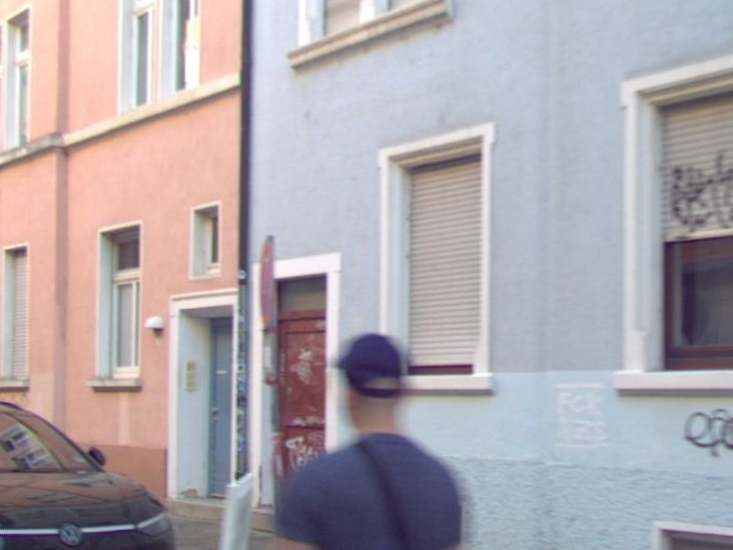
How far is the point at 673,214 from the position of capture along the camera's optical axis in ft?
24.9

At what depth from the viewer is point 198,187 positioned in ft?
42.1

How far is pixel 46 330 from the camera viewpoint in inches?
611

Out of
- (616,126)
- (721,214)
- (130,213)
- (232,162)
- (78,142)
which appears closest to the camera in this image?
(721,214)

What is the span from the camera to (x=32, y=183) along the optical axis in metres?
16.2

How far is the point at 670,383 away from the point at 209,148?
275 inches

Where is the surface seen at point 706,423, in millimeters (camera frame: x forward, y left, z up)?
(7003, -2334, -982)

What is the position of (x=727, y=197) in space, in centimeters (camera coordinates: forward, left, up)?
(723, -252, 53)

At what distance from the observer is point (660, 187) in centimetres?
764

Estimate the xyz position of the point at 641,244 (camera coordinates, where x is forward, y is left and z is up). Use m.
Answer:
(7.60, -2.01, 0.22)

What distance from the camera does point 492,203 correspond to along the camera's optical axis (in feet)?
29.7

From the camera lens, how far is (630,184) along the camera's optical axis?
7.68 m

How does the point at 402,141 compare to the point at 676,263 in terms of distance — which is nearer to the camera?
the point at 676,263

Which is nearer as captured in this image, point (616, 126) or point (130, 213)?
point (616, 126)

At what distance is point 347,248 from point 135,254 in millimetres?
5381

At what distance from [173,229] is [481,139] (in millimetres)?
5195

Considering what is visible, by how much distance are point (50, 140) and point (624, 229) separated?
32.9 feet

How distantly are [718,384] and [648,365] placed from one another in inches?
25.7

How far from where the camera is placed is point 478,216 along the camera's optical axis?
9.45 m

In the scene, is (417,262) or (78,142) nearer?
(417,262)

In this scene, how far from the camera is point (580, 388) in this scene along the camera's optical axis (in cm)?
793

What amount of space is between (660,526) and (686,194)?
2.33 meters

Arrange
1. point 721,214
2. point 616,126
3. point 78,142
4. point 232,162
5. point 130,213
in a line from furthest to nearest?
point 78,142 → point 130,213 → point 232,162 → point 616,126 → point 721,214
